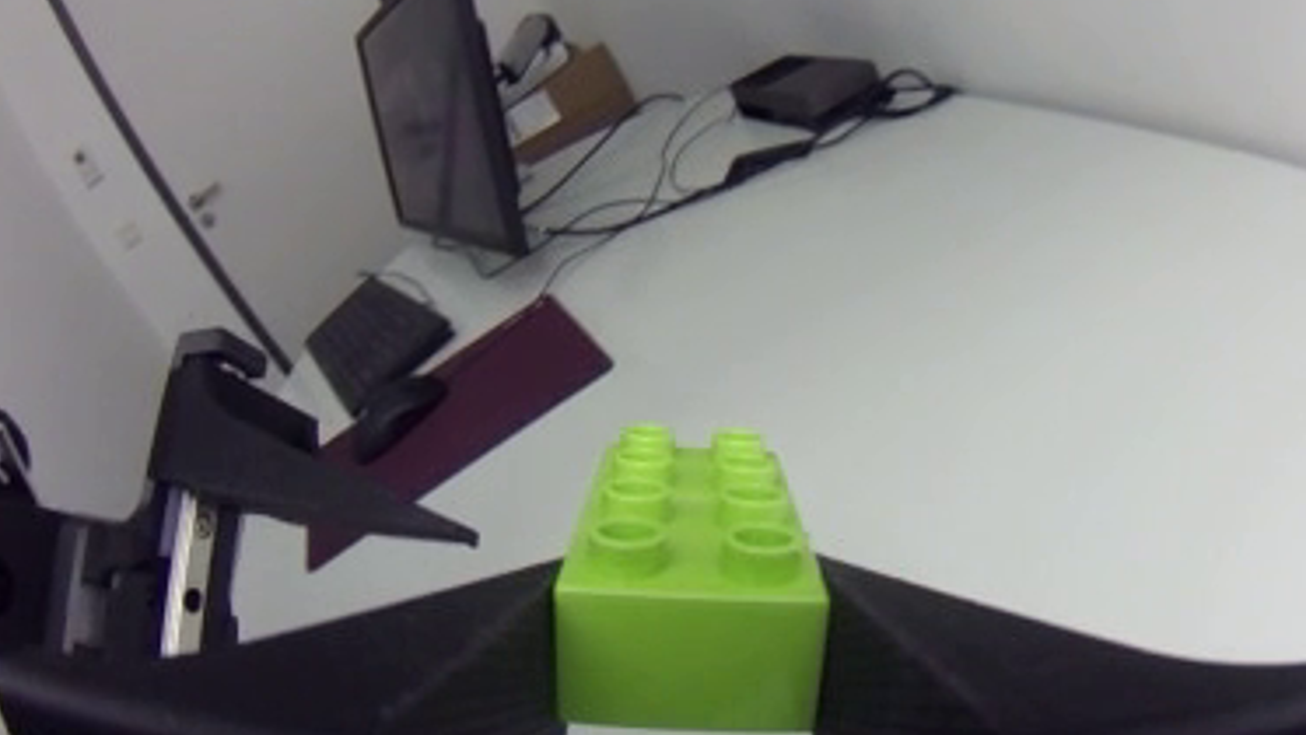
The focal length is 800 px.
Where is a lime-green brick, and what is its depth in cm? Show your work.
Position in the image: (688, 593)
Endpoints: (562, 571), (821, 585)
Apparent size = sqrt((821 - 562)^2 + (585 - 571)^2) = 259 px
Physical size: about 2.9 cm
Depth = focal length * physical size / apparent size = 800 * 2.9 / 259 = 9.0 cm
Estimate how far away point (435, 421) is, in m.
0.784
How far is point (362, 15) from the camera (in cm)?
236.7
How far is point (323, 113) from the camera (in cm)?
243.7
